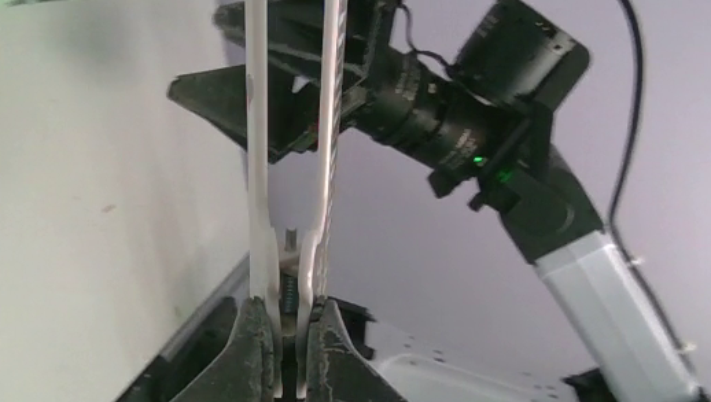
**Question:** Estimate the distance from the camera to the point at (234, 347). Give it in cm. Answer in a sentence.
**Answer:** It's about 10.5 cm away.

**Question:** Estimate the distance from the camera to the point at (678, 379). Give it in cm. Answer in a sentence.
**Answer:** It's about 44.1 cm away.

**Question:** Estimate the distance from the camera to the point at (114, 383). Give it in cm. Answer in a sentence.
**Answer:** It's about 38.3 cm away.

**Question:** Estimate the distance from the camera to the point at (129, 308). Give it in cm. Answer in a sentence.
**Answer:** It's about 41.6 cm away.

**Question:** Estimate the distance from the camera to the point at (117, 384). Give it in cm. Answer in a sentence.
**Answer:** It's about 38.6 cm away.

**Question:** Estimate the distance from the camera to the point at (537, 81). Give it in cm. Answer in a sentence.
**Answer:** It's about 38.6 cm away.

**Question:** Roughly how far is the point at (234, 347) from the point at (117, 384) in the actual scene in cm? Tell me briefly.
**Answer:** 33.0 cm or so.

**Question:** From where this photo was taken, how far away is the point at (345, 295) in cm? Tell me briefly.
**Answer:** About 82.8 cm.

